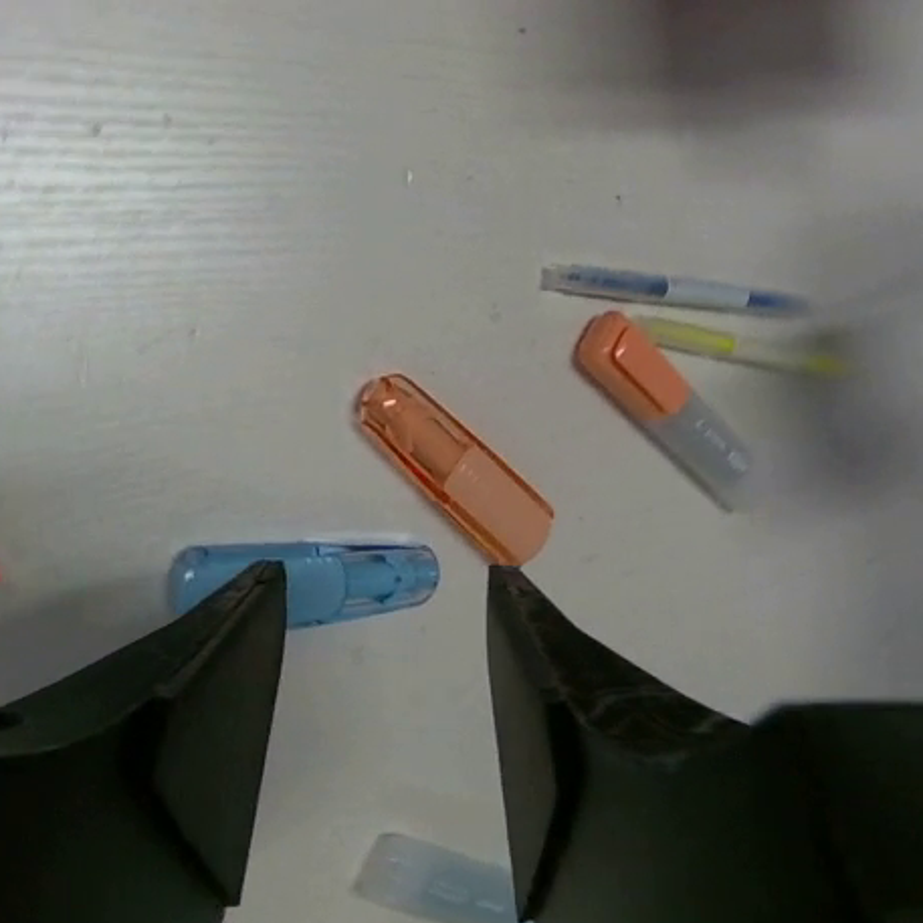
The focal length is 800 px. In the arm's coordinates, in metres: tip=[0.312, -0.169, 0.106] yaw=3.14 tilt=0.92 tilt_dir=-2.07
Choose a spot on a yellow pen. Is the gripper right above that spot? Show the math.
Yellow pen: at (774, 354)
Going straight down, the gripper lands at: (223, 520)
Gap right in the picture ≈ 0.247 m
Gap up in the picture ≈ 0.055 m
Picture right, in the arm's axes = (cos(yaw), sin(yaw)) = (cos(3.14), sin(3.14)) = (-1.000, 0.002)
Picture up, in the arm's axes = (-sin(yaw), cos(yaw)) = (-0.002, -1.000)
Move = gap right × picture right + gap up × picture up = 0.247 × (-1.000, 0.002) + 0.055 × (-0.002, -1.000) = (-0.247, -0.055) m
New position = tip + move = (0.312, -0.169) + (-0.247, -0.055) = (0.065, -0.224) m
Length of the move = √((-0.247)² + (-0.055)²) = 0.253 m
Lined up (within 0.02 m)? 0.253 ≥ 0.02, so no
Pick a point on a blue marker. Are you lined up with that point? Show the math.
Blue marker: at (338, 584)
Going straight down, the gripper lands at: (223, 520)
Gap right in the picture ≈ 0.031 m
Gap up in the picture ≈ -0.020 m
Picture right, in the arm's axes = (cos(yaw), sin(yaw)) = (cos(3.14), sin(3.14)) = (-1.000, 0.002)
Picture up, in the arm's axes = (-sin(yaw), cos(yaw)) = (-0.002, -1.000)
Move = gap right × picture right + gap up × picture up = 0.031 × (-1.000, 0.002) + (-0.020) × (-0.002, -1.000) = (-0.031, 0.020) m
New position = tip + move = (0.312, -0.169) + (-0.031, 0.020) = (0.281, -0.149) m
Length of the move = √((-0.031)² + 0.020²) = 0.037 m
Lined up (within 0.02 m)? 0.037 ≥ 0.02, so no
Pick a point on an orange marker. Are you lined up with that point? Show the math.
Orange marker: at (487, 499)
Going straight down, the gripper lands at: (223, 520)
Gap right in the picture ≈ 0.086 m
Gap up in the picture ≈ 0.002 m
Picture right, in the arm's axes = (cos(yaw), sin(yaw)) = (cos(3.14), sin(3.14)) = (-1.000, 0.002)
Picture up, in the arm's axes = (-sin(yaw), cos(yaw)) = (-0.002, -1.000)
Move = gap right × picture right + gap up × picture up = 0.086 × (-1.000, 0.002) + 0.002 × (-0.002, -1.000) = (-0.086, -0.002) m
New position = tip + move = (0.312, -0.169) + (-0.086, -0.002) = (0.226, -0.171) m
Length of the move = √((-0.086)² + (-0.002)²) = 0.086 m
Lined up (within 0.02 m)? 0.086 ≥ 0.02, so no
